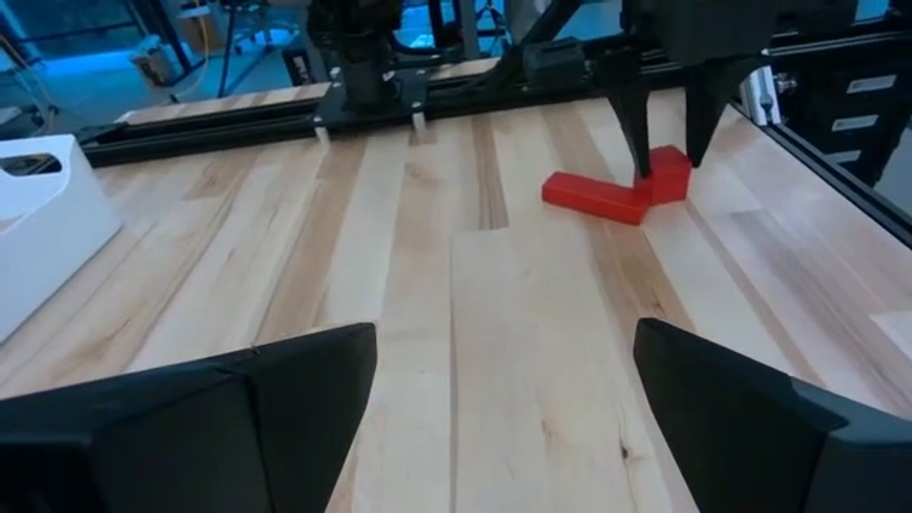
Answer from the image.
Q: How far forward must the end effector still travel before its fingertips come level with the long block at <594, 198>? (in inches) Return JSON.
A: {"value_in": 9}
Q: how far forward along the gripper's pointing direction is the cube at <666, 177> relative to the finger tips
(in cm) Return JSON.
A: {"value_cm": 23}
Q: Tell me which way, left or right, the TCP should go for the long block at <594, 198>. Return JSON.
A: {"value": "right"}
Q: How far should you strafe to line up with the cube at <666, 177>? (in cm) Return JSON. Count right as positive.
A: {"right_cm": 13}
